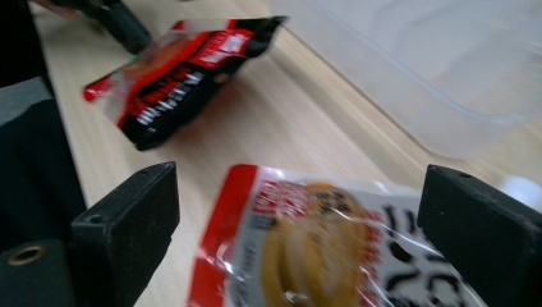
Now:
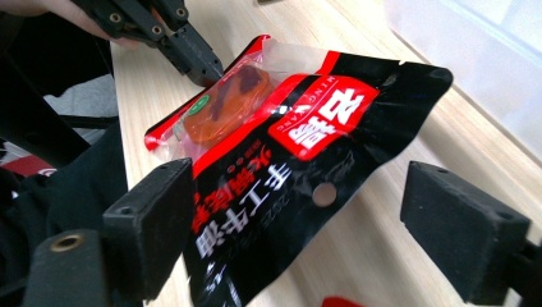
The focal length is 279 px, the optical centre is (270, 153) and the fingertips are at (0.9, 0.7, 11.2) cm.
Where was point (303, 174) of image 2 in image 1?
[212, 74]
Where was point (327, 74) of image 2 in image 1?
[225, 29]
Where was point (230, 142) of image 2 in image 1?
[161, 71]
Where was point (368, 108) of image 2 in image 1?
[250, 41]
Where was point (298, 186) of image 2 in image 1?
[208, 79]
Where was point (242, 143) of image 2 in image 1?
[169, 70]
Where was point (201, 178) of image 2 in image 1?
[140, 92]
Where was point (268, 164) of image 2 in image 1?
[189, 75]
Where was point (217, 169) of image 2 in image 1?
[151, 85]
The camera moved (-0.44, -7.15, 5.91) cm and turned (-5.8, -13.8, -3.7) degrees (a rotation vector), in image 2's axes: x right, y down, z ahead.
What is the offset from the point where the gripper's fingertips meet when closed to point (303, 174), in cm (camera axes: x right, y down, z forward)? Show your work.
Same point in image 1: (212, 74)
Lens distortion: small
Corrected for the turn = (212, 74) rotated by (5.8, 13.8, 3.7) degrees = (285, 43)
Parallax in y = 43 - 174 = -131 px
Pixels from centre = 43 - 153 = -110 px
Depth = (focal length * move down - pixels from centre * move ahead) / parallax = (279 * (-7.15) - (-110) * 5.91) / (-131) = (-1994.85 - (-650.1)) / (-131) = -1344.75 / (-131) = 10.3 cm
Right of the camera = (x - centre x) * depth / focal length = (303 - 270) * 10.3 / 279 = 1.2 cm
Down from the camera = (y - centre y) * depth / focal length = (174 - 153) * 10.3 / 279 = 0.8 cm
Offset = (right, down, depth) - fingertips = (1.2, 0.8, 10.3) - (0.9, 0.7, 11.2) = (0.3, 0.1, -0.9) cm
Would the fingertips close on that exact spot? yes
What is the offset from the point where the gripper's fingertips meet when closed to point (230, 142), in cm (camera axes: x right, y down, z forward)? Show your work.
Same point in image 1: (161, 71)
Lens distortion: small
Corrected for the turn = (161, 71) rotated by (5.8, 13.8, 3.7) degrees = (237, 41)
Parallax in y = 41 - 142 = -101 px
Pixels from centre = 41 - 153 = -112 px
Depth = (focal length * move down - pixels from centre * move ahead) / parallax = (279 * (-7.15) - (-112) * 5.91) / (-101) = (-1994.85 - (-661.92)) / (-101) = -1332.93 / (-101) = 13.2 cm
Right of the camera = (x - centre x) * depth / focal length = (230 - 270) * 13.2 / 279 = -1.9 cm
Down from the camera = (y - centre y) * depth / focal length = (142 - 153) * 13.2 / 279 = -0.5 cm
Offset = (right, down, depth) - fingertips = (-1.9, -0.5, 13.2) - (0.9, 0.7, 11.2) = (-2.8, -1.2, 2.0) cm
Would the fingertips close on that exact spot? no
